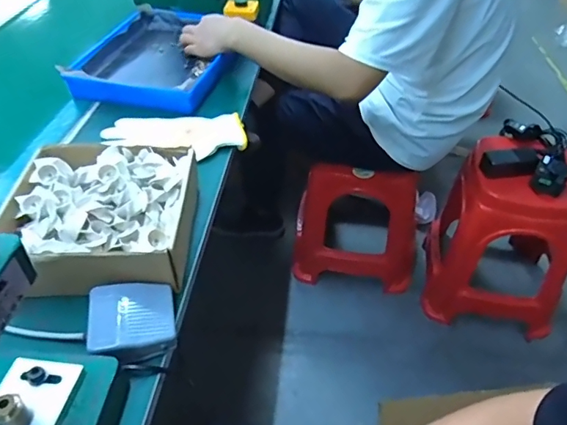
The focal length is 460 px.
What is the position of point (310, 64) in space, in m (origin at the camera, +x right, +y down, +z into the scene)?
(0.049, -0.263, 0.810)

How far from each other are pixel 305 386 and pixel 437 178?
0.897 m

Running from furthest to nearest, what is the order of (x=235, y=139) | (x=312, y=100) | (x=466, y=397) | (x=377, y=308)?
1. (x=377, y=308)
2. (x=312, y=100)
3. (x=466, y=397)
4. (x=235, y=139)

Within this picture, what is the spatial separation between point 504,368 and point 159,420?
0.898m

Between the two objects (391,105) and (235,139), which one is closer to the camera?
(235,139)

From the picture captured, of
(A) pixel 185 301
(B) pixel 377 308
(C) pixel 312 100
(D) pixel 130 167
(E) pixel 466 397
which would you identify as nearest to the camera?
(A) pixel 185 301

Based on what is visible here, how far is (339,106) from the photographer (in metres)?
1.039

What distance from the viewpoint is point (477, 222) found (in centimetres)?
111.6

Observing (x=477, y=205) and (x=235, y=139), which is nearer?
(x=235, y=139)

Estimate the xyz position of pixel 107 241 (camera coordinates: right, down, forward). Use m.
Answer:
(-0.208, 0.034, 0.561)

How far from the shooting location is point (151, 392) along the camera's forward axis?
457 mm

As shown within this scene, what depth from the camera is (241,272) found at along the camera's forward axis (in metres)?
1.376

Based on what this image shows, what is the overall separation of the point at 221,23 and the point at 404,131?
0.446 m

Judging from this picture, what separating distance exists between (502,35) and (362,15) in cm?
28.8

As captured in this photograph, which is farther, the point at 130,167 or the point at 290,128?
the point at 290,128

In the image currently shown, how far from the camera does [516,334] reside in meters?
1.252

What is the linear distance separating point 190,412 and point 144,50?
774 millimetres

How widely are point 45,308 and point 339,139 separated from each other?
30.71 inches

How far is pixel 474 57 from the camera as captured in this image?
874 millimetres

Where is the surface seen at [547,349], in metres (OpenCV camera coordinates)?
(0.736, 0.383, 1.228)

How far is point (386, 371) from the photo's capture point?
1261 millimetres

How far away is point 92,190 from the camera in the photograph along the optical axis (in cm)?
57.7

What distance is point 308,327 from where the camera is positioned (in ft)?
4.382
